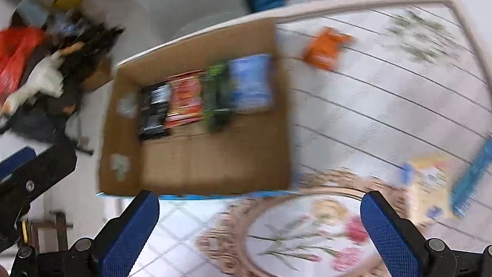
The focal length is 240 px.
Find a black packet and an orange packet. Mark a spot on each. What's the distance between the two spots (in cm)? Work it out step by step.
Black packet: at (154, 111), depth: about 45.5 cm
Orange packet: at (325, 47), depth: about 38.4 cm
Difference across the image: about 33.8 cm
Depth difference = 45.5 - 38.4 = 7.1 cm
Distance = sqrt(difference across the image^2 + depth difference^2) = sqrt(33.8^2 + 7.1^2) = 34.5 cm
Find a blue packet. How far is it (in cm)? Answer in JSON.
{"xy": [253, 82], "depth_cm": 38.9}
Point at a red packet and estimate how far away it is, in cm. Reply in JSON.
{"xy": [184, 102], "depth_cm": 43.6}
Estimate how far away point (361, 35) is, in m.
0.416
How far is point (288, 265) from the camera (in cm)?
33.9
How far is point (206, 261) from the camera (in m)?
0.374
